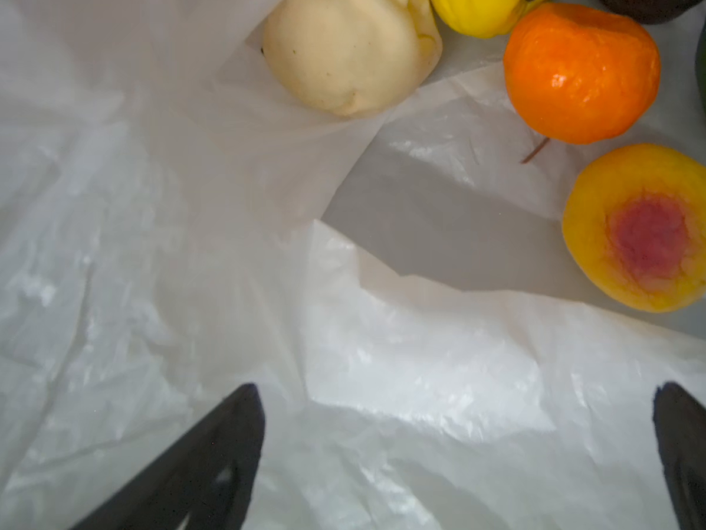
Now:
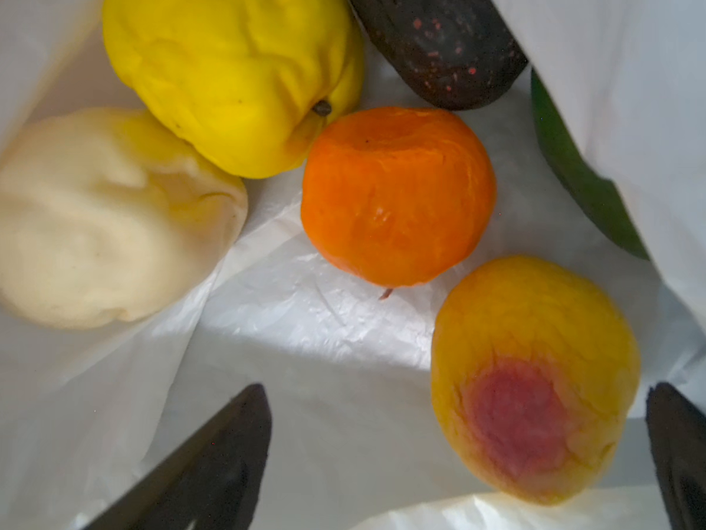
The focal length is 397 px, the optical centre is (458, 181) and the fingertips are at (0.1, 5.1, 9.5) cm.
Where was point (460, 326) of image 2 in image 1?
[615, 171]
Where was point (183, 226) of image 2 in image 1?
[418, 48]
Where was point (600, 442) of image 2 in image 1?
[702, 275]
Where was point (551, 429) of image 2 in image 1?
[673, 250]
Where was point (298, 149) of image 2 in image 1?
[512, 19]
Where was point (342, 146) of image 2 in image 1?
[564, 18]
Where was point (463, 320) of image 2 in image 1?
[618, 167]
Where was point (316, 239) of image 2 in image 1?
[523, 85]
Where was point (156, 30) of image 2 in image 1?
out of view
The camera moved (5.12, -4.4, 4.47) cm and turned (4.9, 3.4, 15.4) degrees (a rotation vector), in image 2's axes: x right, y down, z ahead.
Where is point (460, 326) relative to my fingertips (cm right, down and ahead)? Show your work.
Same point in image 1: (615, 171)
Lens distortion: small
Without the rotation = (615, 171) rotated by (-4.9, -3.4, -15.4) degrees = (585, 167)
Parallax in y = 167 - 326 = -159 px
Pixels from centre = 167 - 181 = -14 px
Depth = (focal length · move down - pixels from centre · move ahead) / parallax = (397 · (-4.4) - (-14) · 4.47) / (-159) = (-1746.8 - (-62.58)) / (-159) = -1684.22 / (-159) = 10.6 cm
Right of the camera ≈ 0.0 cm
Down from the camera ≈ 3.6 cm
Offset = (right, down, depth) - fingertips = (0.0, 3.6, 10.6) - (0.1, 5.1, 9.5) = (-0.1, -1.5, 1.1) cm
Would closing now pinch that exact spot? no
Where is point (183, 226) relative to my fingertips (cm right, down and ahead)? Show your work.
Same point in image 1: (418, 48)
Lens distortion: small
Without the rotation = (418, 48) rotated by (-4.9, -3.4, -15.4) degrees = (366, 101)
Parallax in x = 366 - 183 = 183 px
Pixels from centre = 366 - 458 = -92 px
Depth = (focal length · move right - pixels from centre · move ahead) / parallax = (397 · 5.12 - (-92) · 4.47) / 183 = (2032.64 - (-411.24)) / 183 = 2443.88 / 183 = 13.4 cm
Right of the camera = (x - centre x) · depth / focal length = (183 - 458) · 13.4 / 397 = -9.3 cm
Down from the camera = (y - centre y) · depth / focal length = (226 - 181) · 13.4 / 397 = 1.5 cm
Offset = (right, down, depth) - fingertips = (-9.3, 1.5, 13.4) - (0.1, 5.1, 9.5) = (-9.4, -3.6, 3.9) cm
Would closing now pinch that exact spot? no
